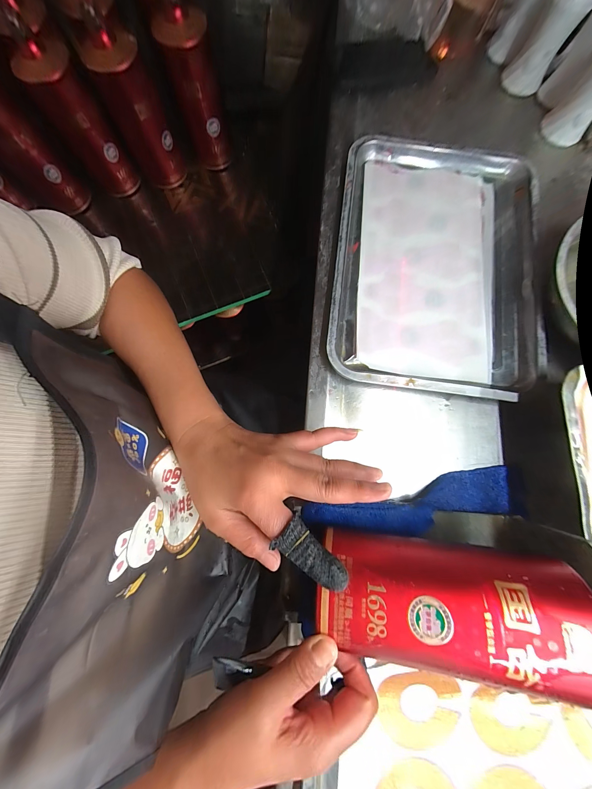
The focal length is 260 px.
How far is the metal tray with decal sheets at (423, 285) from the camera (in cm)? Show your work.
Edges: (435, 145), (435, 392)
Actual size ≈ 31.5 cm
Size in the image = 392 − 145 = 247 px
Distance from the camera = focal length × actual size ÷ size in the image = 260 × 31.5 ÷ 247 = 33.2 cm
